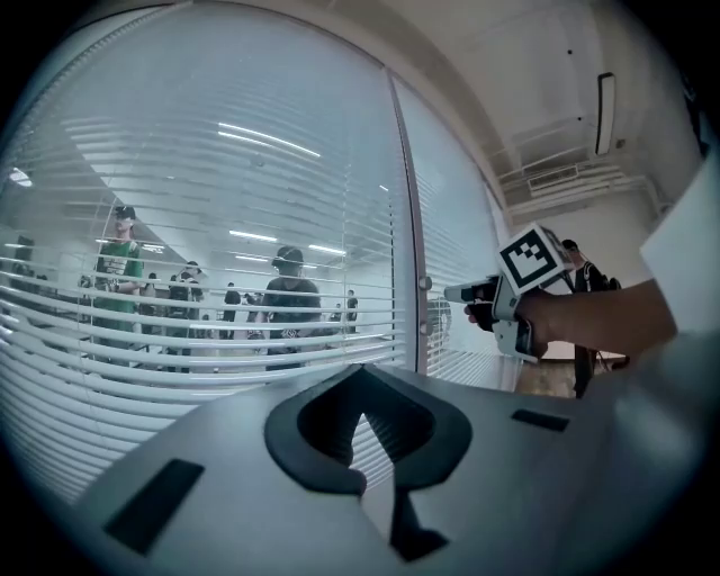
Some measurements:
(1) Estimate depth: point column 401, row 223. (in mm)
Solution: That's 352 mm.
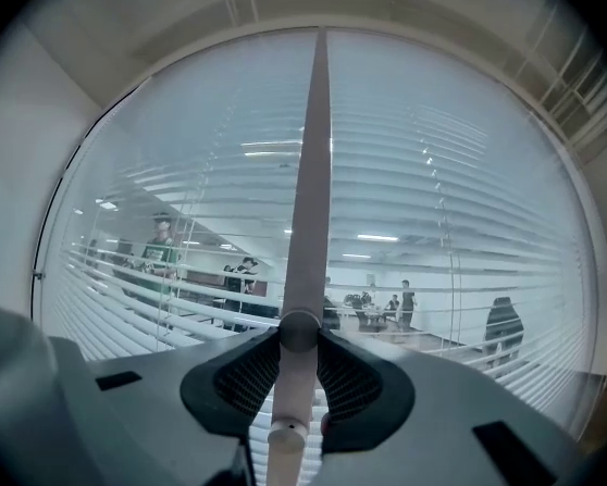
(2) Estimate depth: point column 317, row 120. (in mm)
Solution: That's 155 mm.
